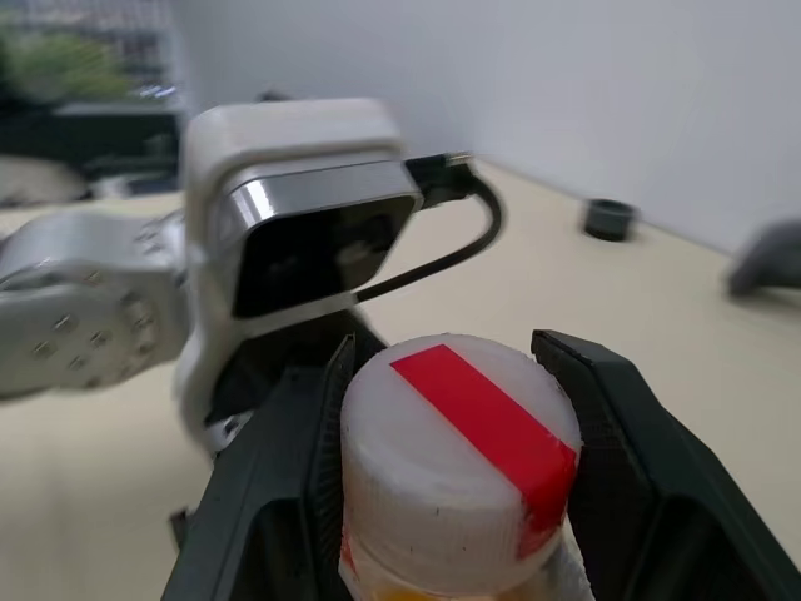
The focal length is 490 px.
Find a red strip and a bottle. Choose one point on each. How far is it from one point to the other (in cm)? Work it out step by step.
Red strip: pixel (516, 443), depth ~ 7.3 cm
Bottle: pixel (463, 437), depth ~ 7.5 cm
Difference in the image plane ~ 0.8 cm
Depth difference = 7.5 - 7.3 = 0.2 cm
Straight-line distance = sqrt(difference in the image plane**2 + depth difference**2) = sqrt(0.8**2 + 0.2**2) = 0.8 cm
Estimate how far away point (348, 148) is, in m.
0.117
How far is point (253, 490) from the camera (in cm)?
6.2
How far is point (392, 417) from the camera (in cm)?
7.8
